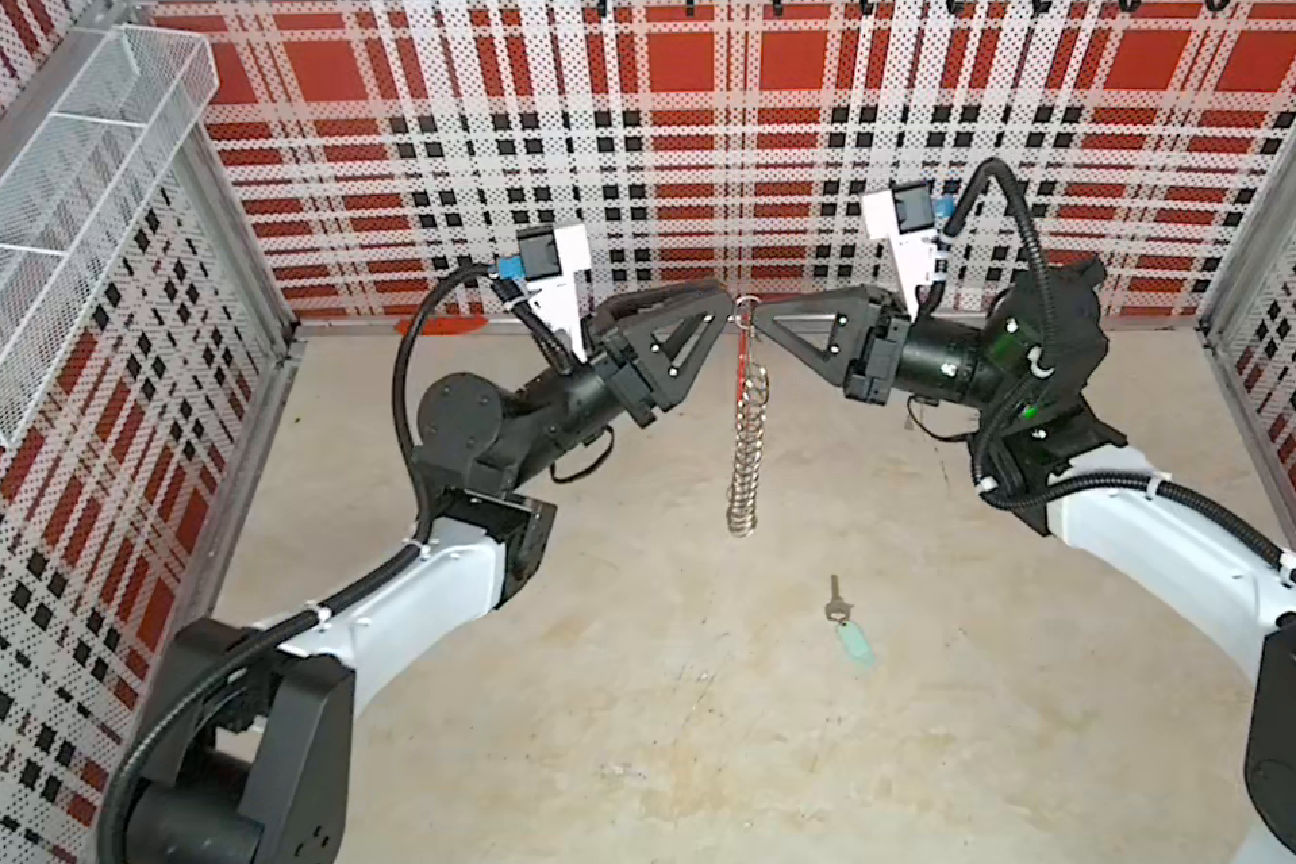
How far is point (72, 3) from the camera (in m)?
0.905
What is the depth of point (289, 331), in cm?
127.7
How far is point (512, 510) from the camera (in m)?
0.686
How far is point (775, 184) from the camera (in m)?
1.147
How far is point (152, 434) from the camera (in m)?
1.015
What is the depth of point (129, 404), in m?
0.983
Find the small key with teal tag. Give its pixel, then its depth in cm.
(838, 609), 99.6 cm
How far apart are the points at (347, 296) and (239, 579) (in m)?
0.408
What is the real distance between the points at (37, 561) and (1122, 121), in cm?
113.7
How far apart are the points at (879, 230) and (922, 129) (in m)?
0.480
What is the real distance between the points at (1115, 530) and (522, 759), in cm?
56.3
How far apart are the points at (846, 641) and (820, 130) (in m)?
0.553
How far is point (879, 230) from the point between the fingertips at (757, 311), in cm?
10.3
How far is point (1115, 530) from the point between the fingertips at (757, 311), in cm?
27.9
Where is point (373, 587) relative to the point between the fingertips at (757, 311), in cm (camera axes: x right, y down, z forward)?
-22.4, 17.2, -15.2
